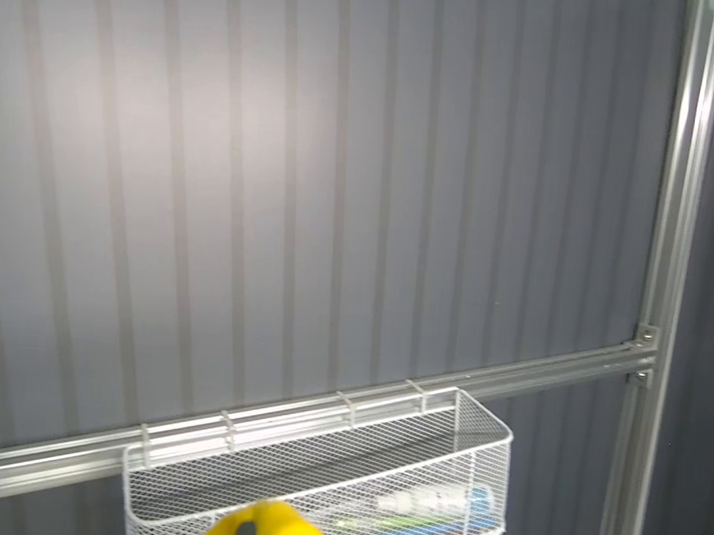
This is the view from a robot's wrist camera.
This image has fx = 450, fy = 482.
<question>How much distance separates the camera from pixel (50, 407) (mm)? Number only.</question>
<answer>378</answer>
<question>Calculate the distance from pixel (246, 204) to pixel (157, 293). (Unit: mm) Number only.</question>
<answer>120</answer>
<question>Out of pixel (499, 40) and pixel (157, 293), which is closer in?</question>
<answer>pixel (157, 293)</answer>
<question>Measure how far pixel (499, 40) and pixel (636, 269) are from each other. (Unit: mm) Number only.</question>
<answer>403</answer>
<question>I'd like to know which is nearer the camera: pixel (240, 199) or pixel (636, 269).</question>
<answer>pixel (240, 199)</answer>
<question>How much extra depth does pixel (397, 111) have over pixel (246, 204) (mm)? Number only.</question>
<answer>71</answer>
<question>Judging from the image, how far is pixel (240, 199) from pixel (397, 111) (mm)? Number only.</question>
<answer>195</answer>
